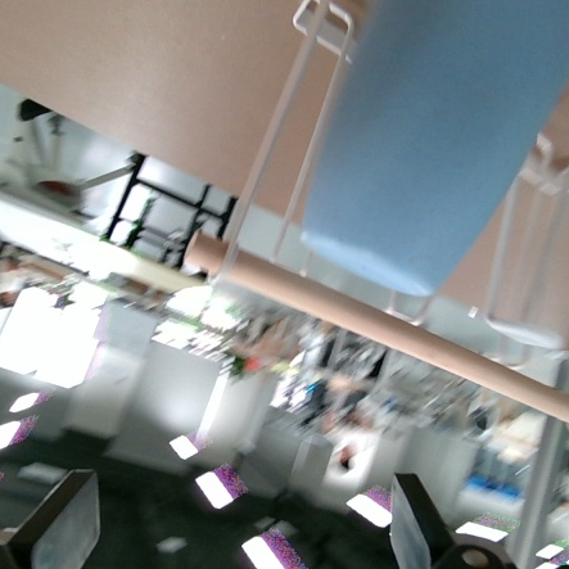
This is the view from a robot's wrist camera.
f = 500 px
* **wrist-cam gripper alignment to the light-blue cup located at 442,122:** 6.1 cm to the right; 11.6 cm up
